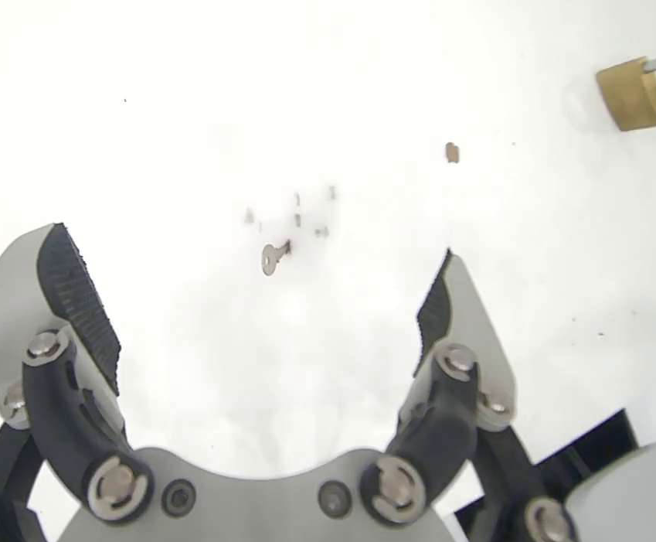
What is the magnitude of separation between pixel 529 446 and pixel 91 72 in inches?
16.26

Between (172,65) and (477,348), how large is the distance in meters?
0.227

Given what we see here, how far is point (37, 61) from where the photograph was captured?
0.194 metres

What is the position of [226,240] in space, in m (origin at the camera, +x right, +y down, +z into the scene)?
(-0.067, -0.020, 0.238)

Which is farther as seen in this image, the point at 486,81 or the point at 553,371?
the point at 553,371

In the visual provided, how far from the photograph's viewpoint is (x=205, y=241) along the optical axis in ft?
0.774

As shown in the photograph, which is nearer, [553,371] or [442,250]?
[442,250]

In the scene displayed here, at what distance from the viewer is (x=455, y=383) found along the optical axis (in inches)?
3.67

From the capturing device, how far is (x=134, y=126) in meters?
0.213

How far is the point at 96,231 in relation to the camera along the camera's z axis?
0.222 m

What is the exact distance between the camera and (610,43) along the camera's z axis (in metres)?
0.258

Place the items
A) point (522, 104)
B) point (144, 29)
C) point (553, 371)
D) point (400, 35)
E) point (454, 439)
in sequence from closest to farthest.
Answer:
1. point (454, 439)
2. point (144, 29)
3. point (400, 35)
4. point (522, 104)
5. point (553, 371)

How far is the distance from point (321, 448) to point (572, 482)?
0.288 meters

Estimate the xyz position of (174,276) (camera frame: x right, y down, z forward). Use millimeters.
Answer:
(-102, 4, 237)

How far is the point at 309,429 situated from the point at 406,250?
14.5 cm

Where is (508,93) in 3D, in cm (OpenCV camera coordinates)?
(12.1, -11.8, 25.3)

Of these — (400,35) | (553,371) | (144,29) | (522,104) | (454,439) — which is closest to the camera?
(454,439)

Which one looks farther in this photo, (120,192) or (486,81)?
(486,81)

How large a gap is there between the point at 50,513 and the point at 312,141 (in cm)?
34.1

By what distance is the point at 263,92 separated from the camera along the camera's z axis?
223 mm

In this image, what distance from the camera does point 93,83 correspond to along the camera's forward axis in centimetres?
20.3

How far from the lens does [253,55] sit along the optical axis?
0.714 ft

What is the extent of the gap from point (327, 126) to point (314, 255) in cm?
8.5
